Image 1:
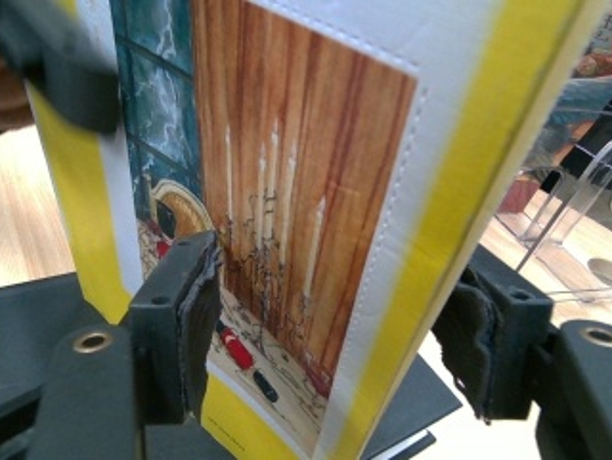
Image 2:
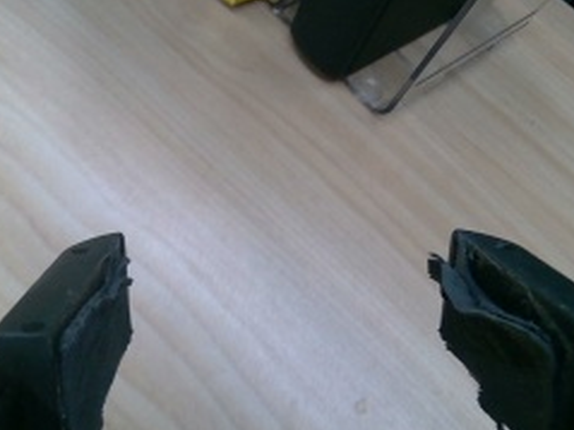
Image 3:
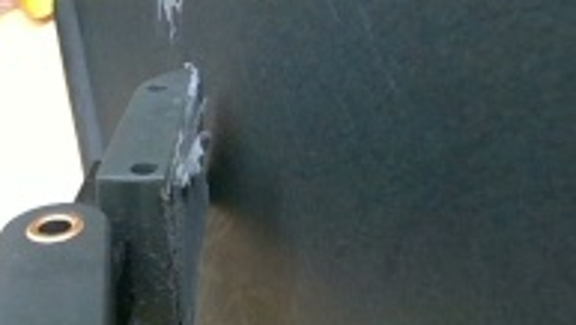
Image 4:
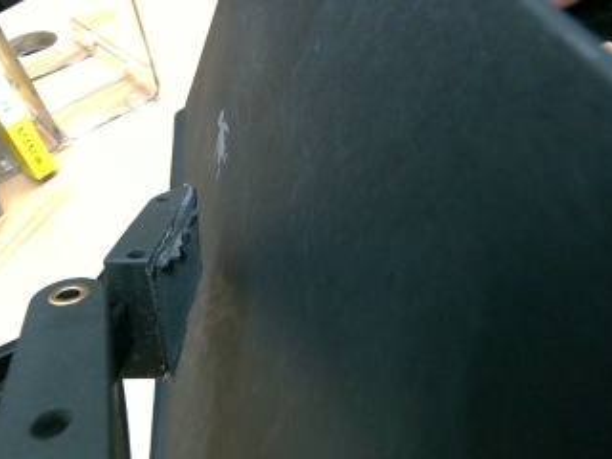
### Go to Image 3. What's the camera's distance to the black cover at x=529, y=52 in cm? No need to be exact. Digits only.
5

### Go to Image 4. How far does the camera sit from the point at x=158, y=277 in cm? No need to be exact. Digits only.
8

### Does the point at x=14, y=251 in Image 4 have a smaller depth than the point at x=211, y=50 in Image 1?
no

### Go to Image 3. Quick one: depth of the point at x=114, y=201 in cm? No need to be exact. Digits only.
8

